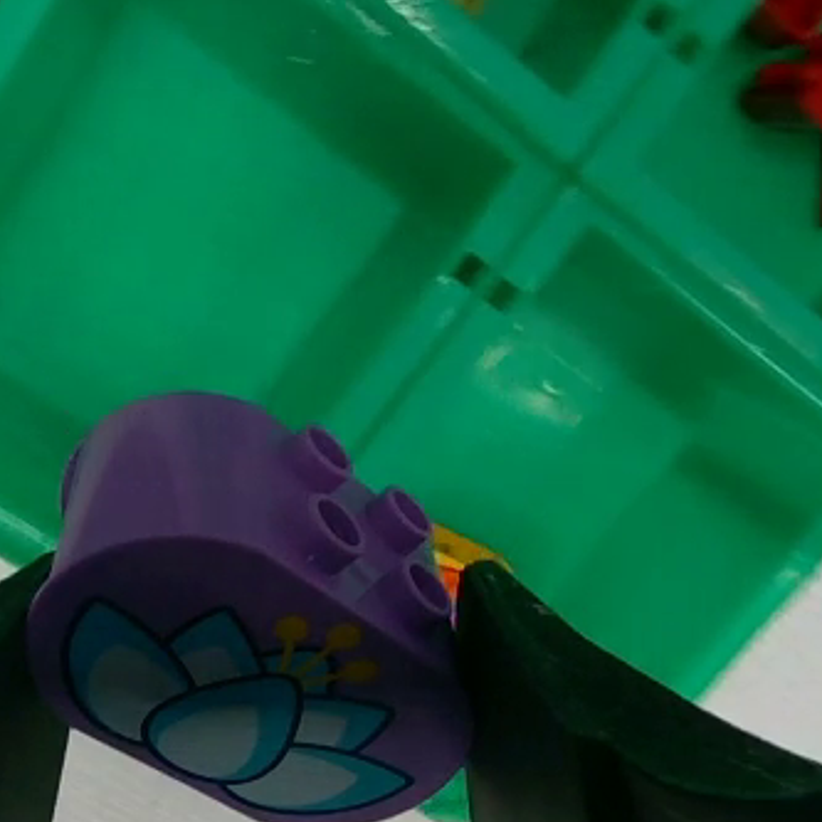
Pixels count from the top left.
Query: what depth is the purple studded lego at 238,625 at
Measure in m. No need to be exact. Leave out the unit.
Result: 0.11
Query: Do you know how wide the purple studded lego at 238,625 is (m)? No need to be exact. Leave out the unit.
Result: 0.05
